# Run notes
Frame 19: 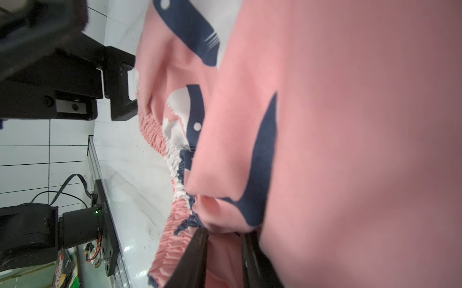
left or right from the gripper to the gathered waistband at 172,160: Left.
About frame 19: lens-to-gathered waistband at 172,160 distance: 10.5 cm.
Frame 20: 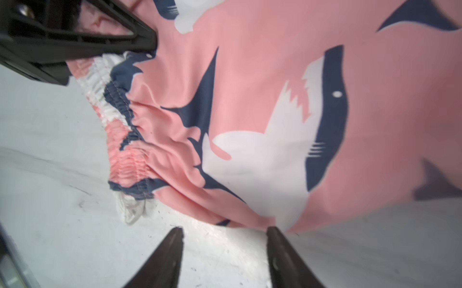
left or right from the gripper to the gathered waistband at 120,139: Left.
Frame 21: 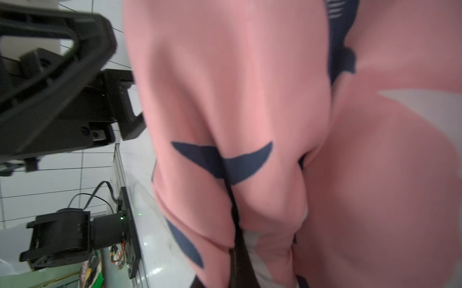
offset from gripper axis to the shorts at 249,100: 0.7 cm right, 7.6 cm up.
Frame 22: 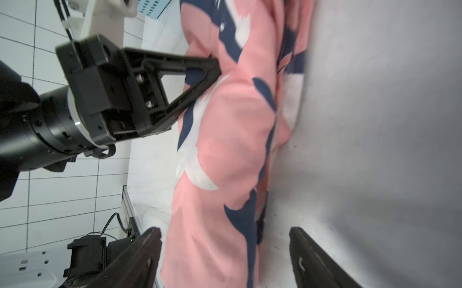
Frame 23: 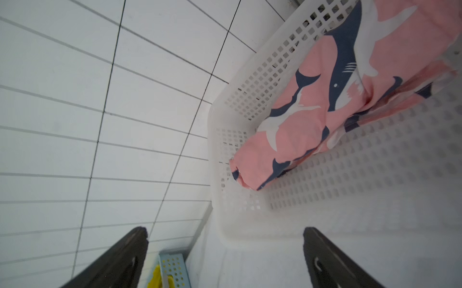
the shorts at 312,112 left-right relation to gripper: Right.
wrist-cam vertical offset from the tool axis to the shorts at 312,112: 2.5 cm up.
